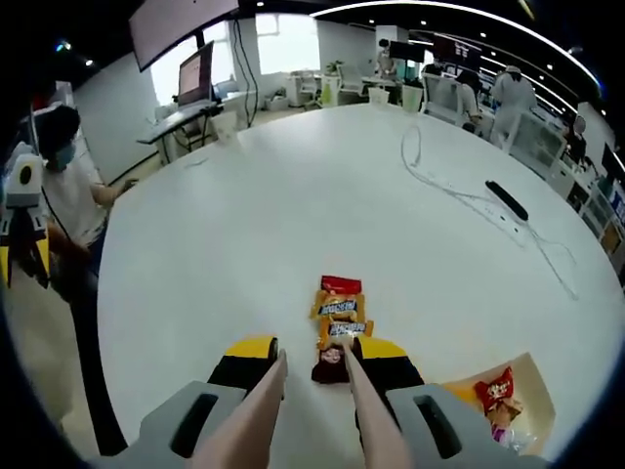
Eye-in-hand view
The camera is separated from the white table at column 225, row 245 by 231mm.
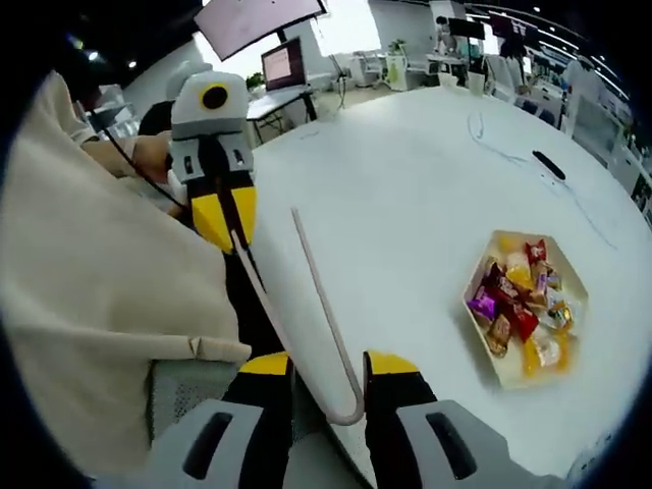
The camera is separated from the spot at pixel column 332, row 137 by 535mm.
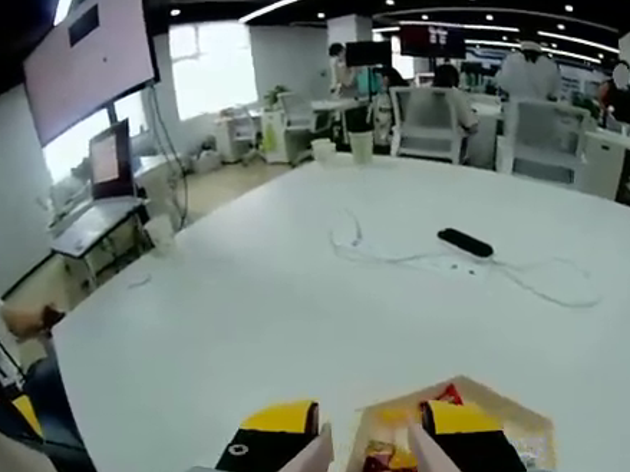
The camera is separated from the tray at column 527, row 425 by 196mm.
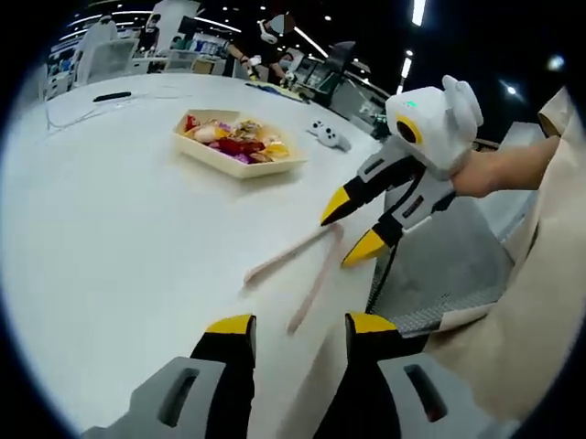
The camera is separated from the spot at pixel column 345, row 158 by 512mm.
